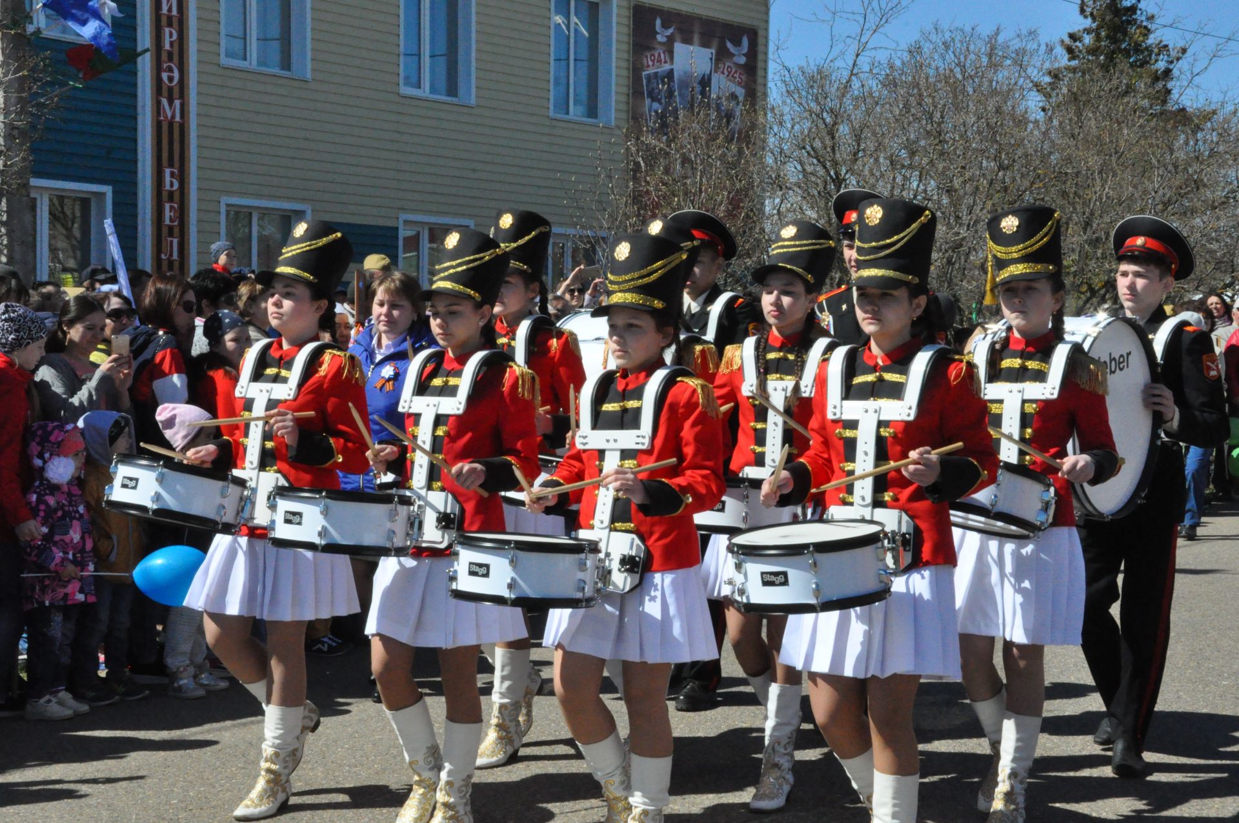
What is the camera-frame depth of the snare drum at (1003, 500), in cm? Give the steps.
Edges: (949, 503), (1055, 503)
Physical span parallel to the image plane ≈ 37.5 cm
Apparent span = 1055 − 949 = 106 px
Focal length ≈ 1370 px
Depth = focal length × physical span ÷ apparent span = 1370 × 37.5 ÷ 106 = 484.7 cm
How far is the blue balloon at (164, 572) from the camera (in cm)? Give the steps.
Edges: (183, 545), (157, 602)
Physical span parallel to the image plane ≈ 29.6 cm
Apparent span = √((183 − 157)² + (602 − 545)²) = 63 px
Depth = focal length × physical span ÷ apparent span = 1370 × 29.6 ÷ 63 = 643.7 cm
